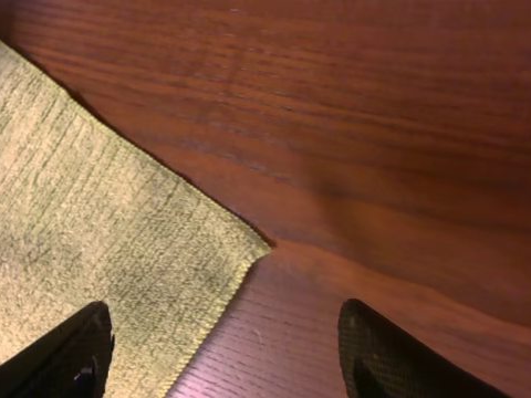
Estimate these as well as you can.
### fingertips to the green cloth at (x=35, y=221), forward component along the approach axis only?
~0.115 meters

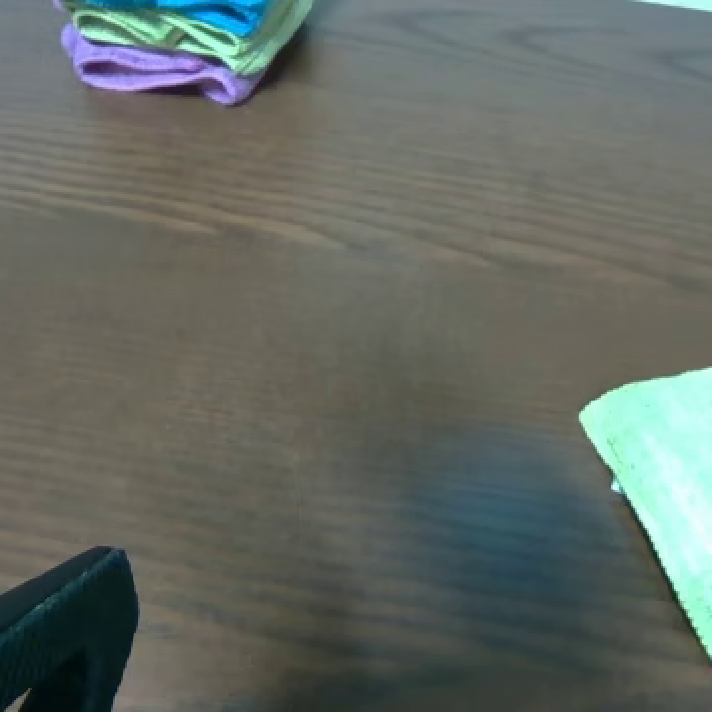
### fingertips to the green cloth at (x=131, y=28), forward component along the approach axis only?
~0.312 meters

